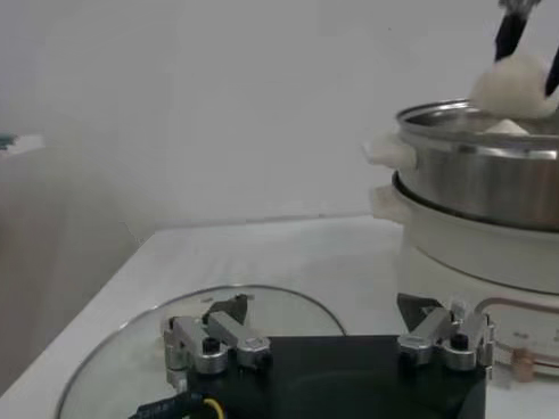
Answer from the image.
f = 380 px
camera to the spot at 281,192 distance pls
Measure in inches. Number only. 28.7
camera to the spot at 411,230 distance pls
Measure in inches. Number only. 15.0
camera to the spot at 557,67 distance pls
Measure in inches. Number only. 12.8
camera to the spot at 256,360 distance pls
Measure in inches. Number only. 6.1
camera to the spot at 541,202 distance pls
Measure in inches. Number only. 10.4
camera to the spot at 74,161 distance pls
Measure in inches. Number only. 28.9
